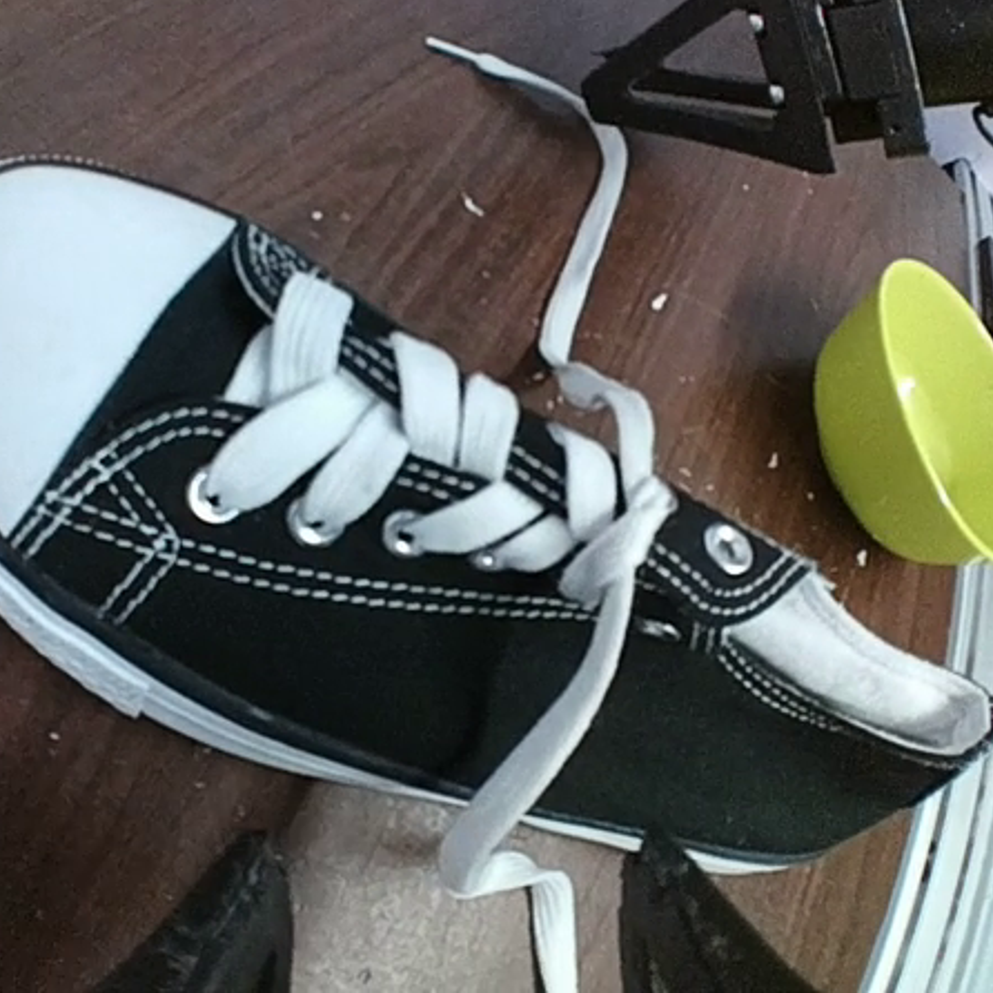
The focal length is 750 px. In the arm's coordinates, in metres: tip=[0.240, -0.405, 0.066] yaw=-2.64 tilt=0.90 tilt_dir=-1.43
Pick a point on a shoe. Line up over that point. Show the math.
Shoe: at (303, 542)
Spot straight below the gripper: (343, 837)
Offset right in the image ≈ -0.020 m
Offset up in the image ≈ 0.050 m
Image right, in the arm's axes = (cos(yaw), sin(yaw)) = (cos(-2.64), sin(-2.64)) = (-0.877, -0.481)
Image up, in the arm's axes = (-sin(yaw), cos(yaw)) = (0.481, -0.877)
Move = offset right · image right + offset up · image up = -0.020 · (-0.877, -0.481) + 0.050 · (0.481, -0.877) = (0.042, -0.034) m
New position = tip + move = (0.240, -0.405) + (0.042, -0.034) = (0.282, -0.439) m
Distance to move = √(0.042² + (-0.034)²) = 0.054 m
Lined up already (within 0.02 m)? 0.054 ≥ 0.02, so no
